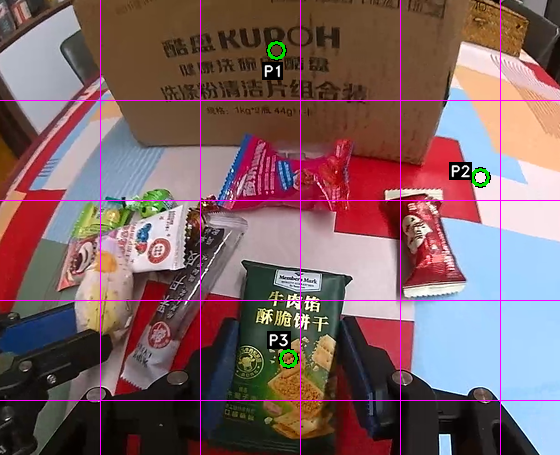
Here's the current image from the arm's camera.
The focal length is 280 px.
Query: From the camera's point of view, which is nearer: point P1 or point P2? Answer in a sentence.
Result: For point P1 versus point P2, closer to the camera is point P1.
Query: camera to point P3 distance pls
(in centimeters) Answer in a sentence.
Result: The distance between the lens and point P3 is 10.4 centimeters.
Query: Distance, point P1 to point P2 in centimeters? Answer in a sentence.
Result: The real-world distance between point P1 and point P2 is approximately 16.2 centimeters.
